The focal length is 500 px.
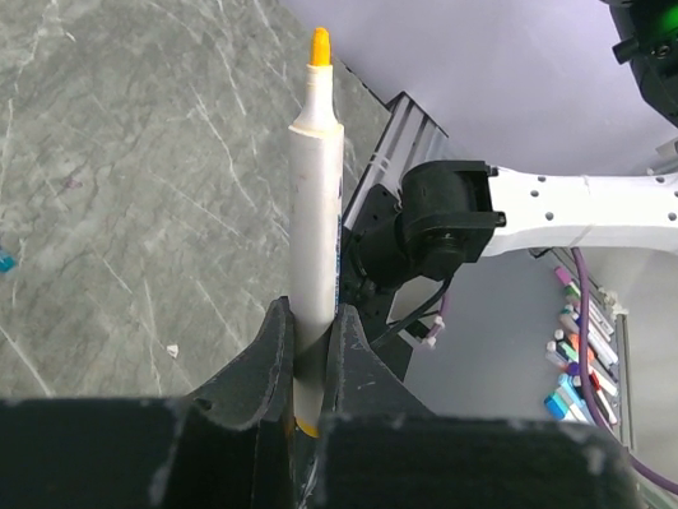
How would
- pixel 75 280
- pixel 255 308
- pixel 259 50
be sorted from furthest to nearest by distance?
pixel 259 50 → pixel 255 308 → pixel 75 280

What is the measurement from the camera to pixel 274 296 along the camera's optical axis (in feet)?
1.402

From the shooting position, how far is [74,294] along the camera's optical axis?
0.327 metres

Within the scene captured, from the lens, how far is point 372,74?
26.87 inches

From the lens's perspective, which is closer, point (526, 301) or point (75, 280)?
point (75, 280)

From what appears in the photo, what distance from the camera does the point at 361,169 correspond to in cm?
56.9

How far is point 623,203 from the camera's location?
388 mm

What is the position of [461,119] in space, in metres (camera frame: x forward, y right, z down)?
(0.692, 0.171, -0.188)

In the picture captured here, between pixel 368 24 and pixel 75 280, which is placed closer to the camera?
pixel 75 280

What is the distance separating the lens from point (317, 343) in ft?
0.351

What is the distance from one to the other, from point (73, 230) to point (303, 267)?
0.928ft

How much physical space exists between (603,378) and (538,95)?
1.340ft

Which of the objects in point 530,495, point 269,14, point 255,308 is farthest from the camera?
point 269,14

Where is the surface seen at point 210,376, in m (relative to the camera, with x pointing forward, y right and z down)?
(0.365, -0.094, 0.090)

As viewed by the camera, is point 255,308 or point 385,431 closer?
point 385,431

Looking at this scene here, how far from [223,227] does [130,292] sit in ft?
0.324

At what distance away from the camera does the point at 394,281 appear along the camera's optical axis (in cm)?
47.4

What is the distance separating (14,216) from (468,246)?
0.326 m

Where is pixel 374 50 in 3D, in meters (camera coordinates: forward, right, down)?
(0.657, 0.046, -0.269)

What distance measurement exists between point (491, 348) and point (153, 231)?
1.331 feet

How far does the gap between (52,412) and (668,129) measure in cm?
74.8

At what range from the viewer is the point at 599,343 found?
753mm

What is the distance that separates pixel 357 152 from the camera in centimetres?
57.7
